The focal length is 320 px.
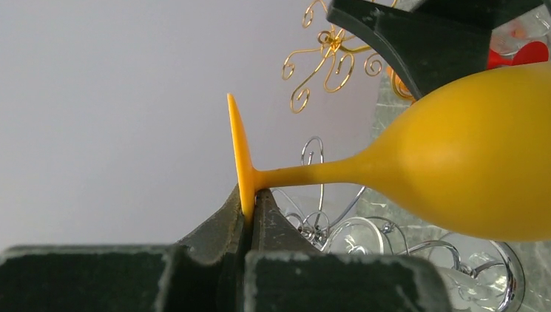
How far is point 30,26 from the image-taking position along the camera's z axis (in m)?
0.523

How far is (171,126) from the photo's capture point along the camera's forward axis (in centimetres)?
63.7

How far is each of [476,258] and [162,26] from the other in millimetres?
702

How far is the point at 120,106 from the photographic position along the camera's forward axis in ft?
1.946

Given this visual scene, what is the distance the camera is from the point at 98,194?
22.55 inches

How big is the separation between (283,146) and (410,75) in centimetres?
56.4

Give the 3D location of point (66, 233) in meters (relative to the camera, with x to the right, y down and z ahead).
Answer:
(-0.365, 0.135, 0.548)

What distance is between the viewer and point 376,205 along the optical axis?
0.756m

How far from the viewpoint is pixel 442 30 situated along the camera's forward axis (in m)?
0.193

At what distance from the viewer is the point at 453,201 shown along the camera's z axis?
12.2cm

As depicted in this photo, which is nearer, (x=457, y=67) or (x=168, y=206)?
(x=457, y=67)

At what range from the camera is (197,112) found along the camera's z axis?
662mm

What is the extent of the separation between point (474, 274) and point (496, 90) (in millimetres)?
491

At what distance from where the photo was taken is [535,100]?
111 millimetres

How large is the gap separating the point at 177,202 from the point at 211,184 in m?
0.078

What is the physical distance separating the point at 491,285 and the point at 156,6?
759 mm

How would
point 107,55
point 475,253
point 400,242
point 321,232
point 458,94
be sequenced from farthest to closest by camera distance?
1. point 400,242
2. point 107,55
3. point 475,253
4. point 321,232
5. point 458,94

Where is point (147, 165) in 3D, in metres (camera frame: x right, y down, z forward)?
(-0.249, 0.018, 0.614)

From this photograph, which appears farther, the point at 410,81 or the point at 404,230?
the point at 404,230

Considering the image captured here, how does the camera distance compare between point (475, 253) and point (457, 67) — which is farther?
point (475, 253)

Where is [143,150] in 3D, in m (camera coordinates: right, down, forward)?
(-0.256, -0.011, 0.613)

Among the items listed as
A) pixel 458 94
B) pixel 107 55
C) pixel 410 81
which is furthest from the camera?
pixel 107 55

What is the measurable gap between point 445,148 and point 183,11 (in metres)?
0.659
